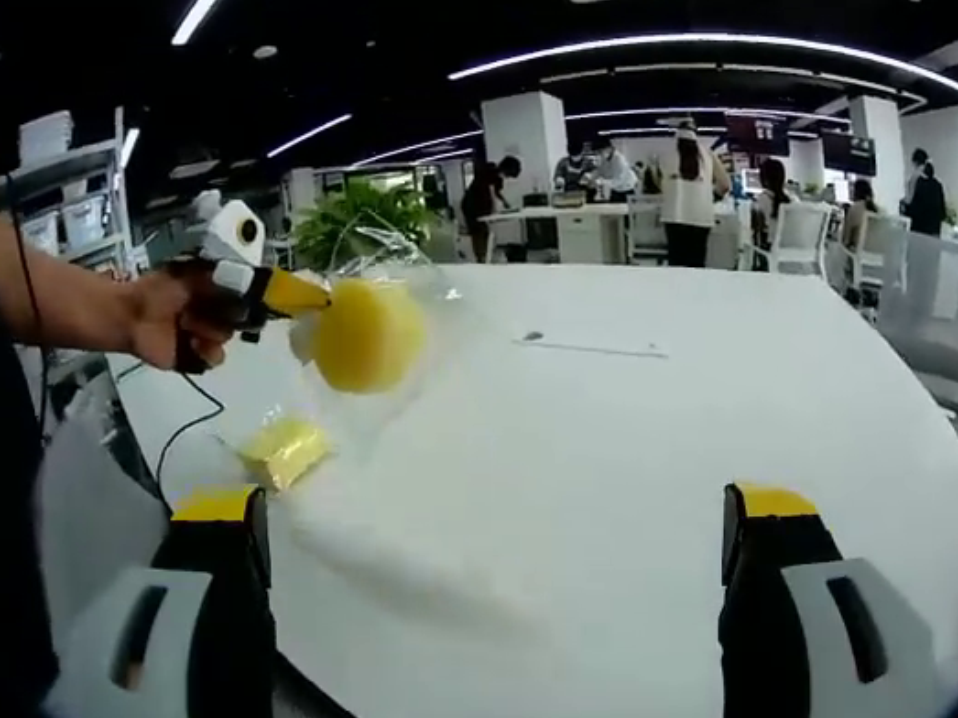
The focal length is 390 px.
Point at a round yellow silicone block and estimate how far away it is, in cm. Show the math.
Location: (369, 337)
Edge pixels: (360, 392), (378, 283)
Size in the image = sqrt((378 - 360)^2 + (392 - 283)^2) = 110 px
True size ≈ 7.3 cm
Distance = focal length * true size / size in the image = 390 * 7.3 / 110 = 25.9 cm
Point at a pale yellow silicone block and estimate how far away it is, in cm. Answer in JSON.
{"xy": [286, 447], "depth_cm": 36.5}
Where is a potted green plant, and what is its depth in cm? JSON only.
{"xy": [328, 239], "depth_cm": 83.0}
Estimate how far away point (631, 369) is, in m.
0.54
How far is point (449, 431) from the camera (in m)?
0.45
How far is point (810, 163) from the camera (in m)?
4.41
